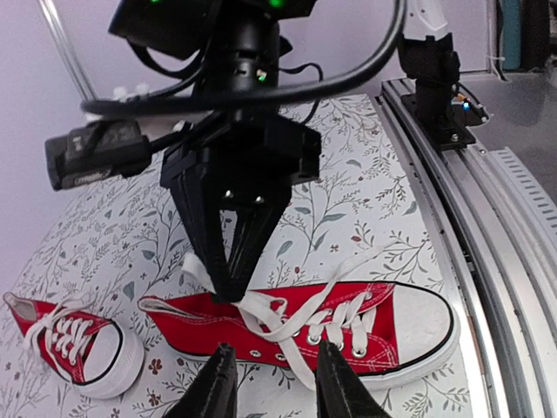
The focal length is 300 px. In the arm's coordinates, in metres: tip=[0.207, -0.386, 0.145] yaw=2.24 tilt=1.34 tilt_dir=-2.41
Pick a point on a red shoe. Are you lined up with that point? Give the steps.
Red shoe: pixel (393, 330)
Going straight down, the gripper lands at: (326, 417)
Offset right in the image ≈ 0.055 m
Offset up in the image ≈ 0.044 m
Image right, in the arm's axes = (cos(yaw), sin(yaw)) = (cos(2.24), sin(2.24)) = (-0.620, 0.784)
Image up, in the arm's axes = (-sin(yaw), cos(yaw)) = (-0.784, -0.620)
Move = offset right * image right + offset up * image up = 0.055 * (-0.620, 0.784) + 0.044 * (-0.784, -0.620) = (-0.069, 0.016) m
Goal = tip + move = (0.207, -0.386) + (-0.069, 0.016) = (0.138, -0.370) m
Length of the move = sqrt((-0.069)^2 + 0.016^2) = 0.071 m
Lined up (within 0.02 m)? 0.071 >= 0.02, so no
